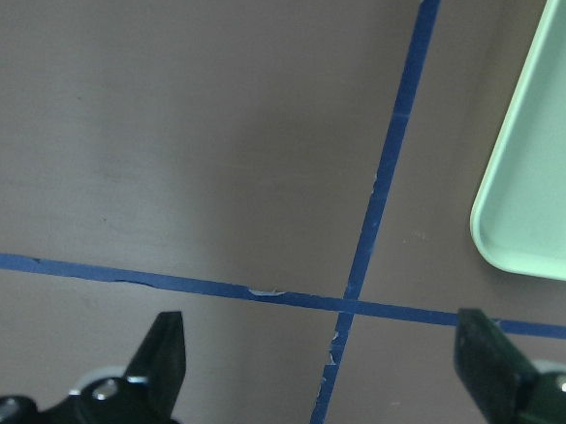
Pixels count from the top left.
Is it the spot at pixel [31, 335] or the spot at pixel [318, 7] that's closer to the camera?

the spot at pixel [318, 7]

What is the direct line distance between the spot at pixel [541, 362] and the spot at pixel [403, 370]?

9.5 cm

I need to know: is the spot at pixel [198, 291] over 10 cm from the camera? Yes or no?

yes

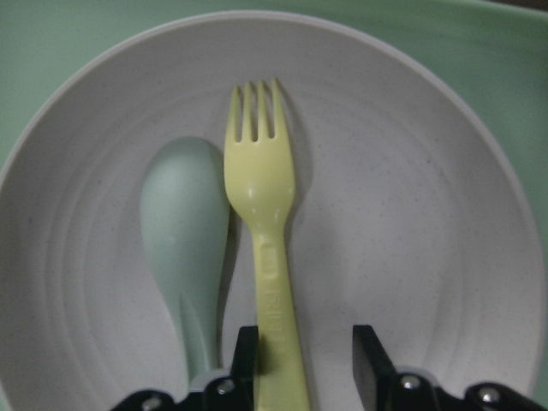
What is the direct line distance between the spot at pixel [179, 50] and the spot at pixel [131, 196]?

6.1 cm

I need to know: is the spot at pixel [131, 196] over 10 cm from the camera? Yes or no?

yes

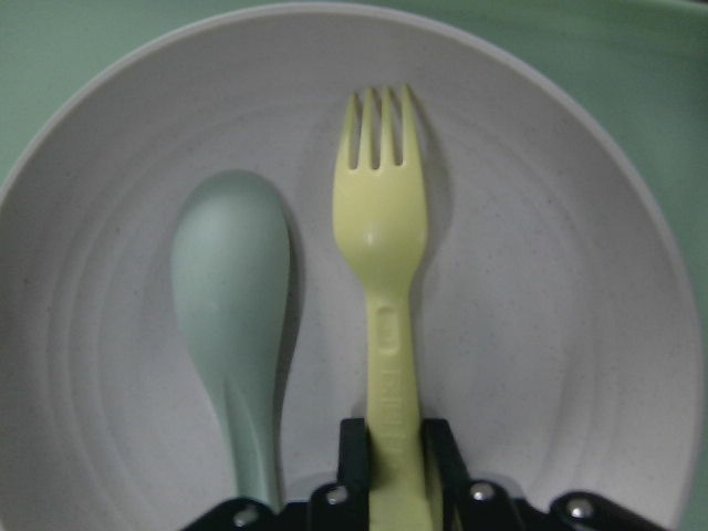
What is the direct line distance between the spot at pixel [675, 108] and the spot at pixel [480, 27]?

6.1 cm

I need to know: is the spot at pixel [374, 110] over 9 cm from the camera? Yes or no?

yes

